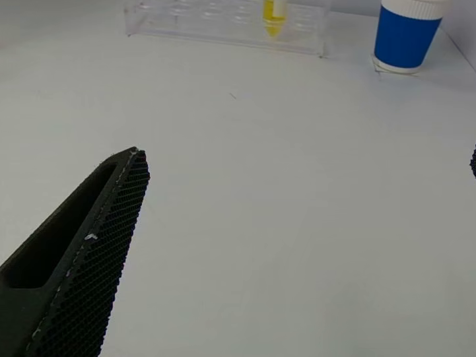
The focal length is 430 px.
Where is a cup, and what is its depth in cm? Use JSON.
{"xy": [412, 13], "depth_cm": 45.6}
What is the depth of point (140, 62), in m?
0.45
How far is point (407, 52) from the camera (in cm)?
48.8
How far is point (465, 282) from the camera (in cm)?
27.4
